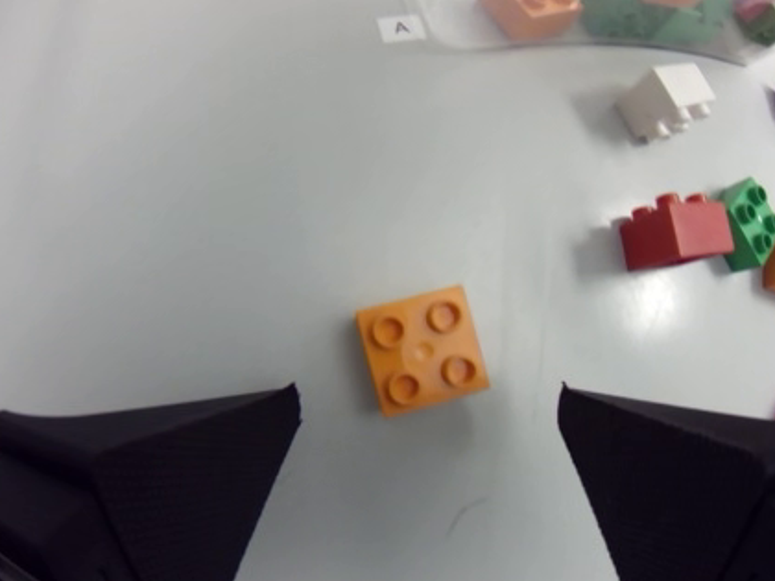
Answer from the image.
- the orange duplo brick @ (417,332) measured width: 30 millimetres.
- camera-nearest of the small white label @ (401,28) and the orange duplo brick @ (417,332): The orange duplo brick.
